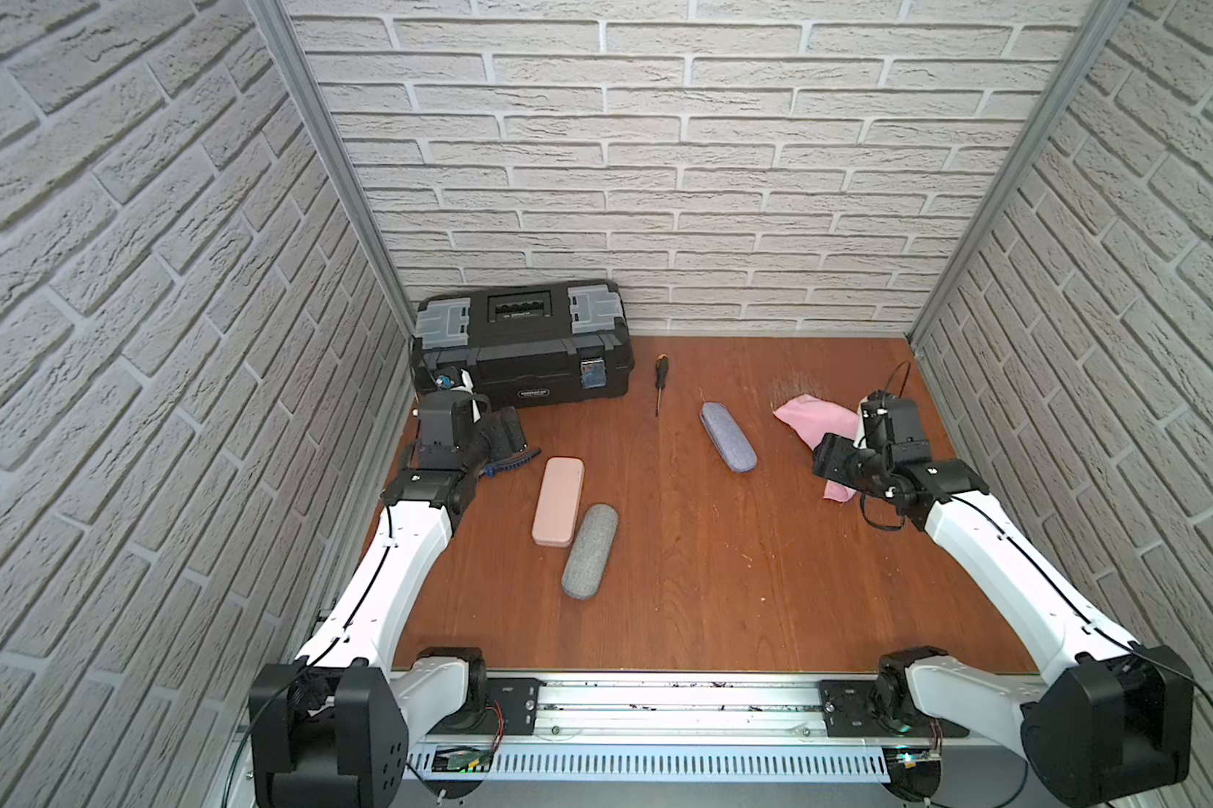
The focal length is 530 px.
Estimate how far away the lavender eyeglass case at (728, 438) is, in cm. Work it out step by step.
Actual size ≈ 16.3 cm
Edges: (705, 403), (750, 472)
Size in the image = √((750 − 705)² + (472 − 403)²) = 82 px
Distance from the camera = focal length × actual size ÷ size in the image = 530 × 16.3 ÷ 82 = 105.4 cm
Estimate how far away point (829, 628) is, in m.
0.835
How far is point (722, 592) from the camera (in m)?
0.862
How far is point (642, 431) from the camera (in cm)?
106.6
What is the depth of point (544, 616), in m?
0.839
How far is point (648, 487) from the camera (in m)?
0.983
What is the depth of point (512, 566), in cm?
89.1
